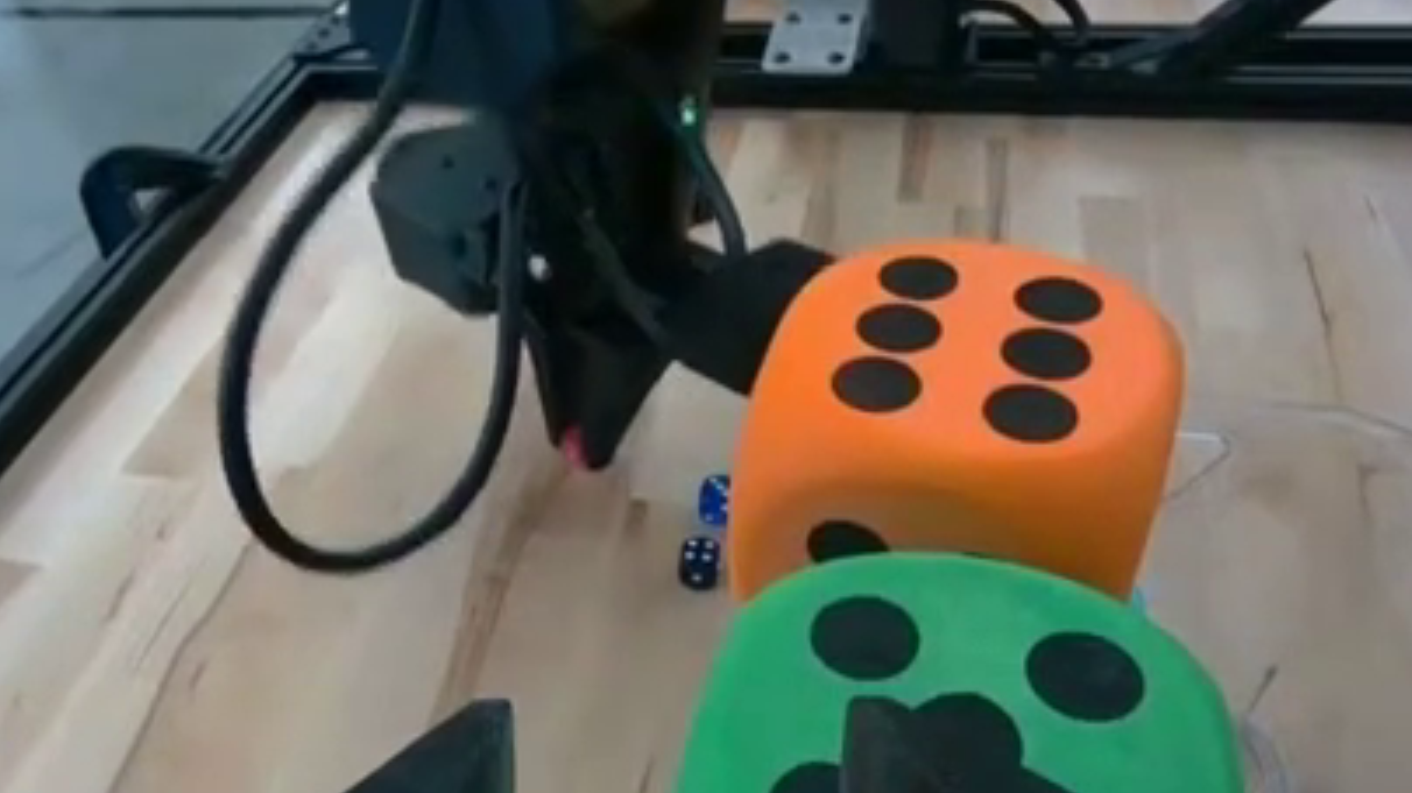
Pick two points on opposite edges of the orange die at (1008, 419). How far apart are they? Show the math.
Real size ≈ 7.9 cm
Edges: (746, 419), (1176, 419)
Apparent size = 1176 − 746 = 430 px
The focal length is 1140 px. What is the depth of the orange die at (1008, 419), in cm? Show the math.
Distance from the camera = focal length × real size ÷ apparent size = 1140 × 7.9 ÷ 430 = 20.9 cm
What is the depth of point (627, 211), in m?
0.345
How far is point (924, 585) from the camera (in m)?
0.171
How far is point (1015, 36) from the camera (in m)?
0.632
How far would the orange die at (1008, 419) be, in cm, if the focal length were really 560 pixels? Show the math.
Distance from the camera = focal length × real size ÷ apparent size = 560 × 7.9 ÷ 430 = 10.3 cm
